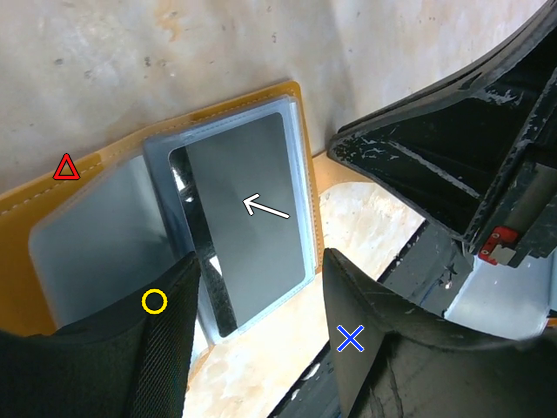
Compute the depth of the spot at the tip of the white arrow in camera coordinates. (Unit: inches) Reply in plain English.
Seen from the camera, the spot at the tip of the white arrow lies at a depth of 6.2 inches.
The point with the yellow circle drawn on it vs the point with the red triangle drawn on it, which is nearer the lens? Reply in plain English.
Between the point with the yellow circle drawn on it and the point with the red triangle drawn on it, the one that comes first in depth is the point with the yellow circle drawn on it.
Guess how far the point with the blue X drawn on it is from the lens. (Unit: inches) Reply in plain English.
The camera is separated from the point with the blue X drawn on it by 3.7 inches.
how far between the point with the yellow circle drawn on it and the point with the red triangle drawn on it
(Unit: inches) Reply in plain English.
Straight-line distance, the point with the yellow circle drawn on it to the point with the red triangle drawn on it: 2.3 inches.
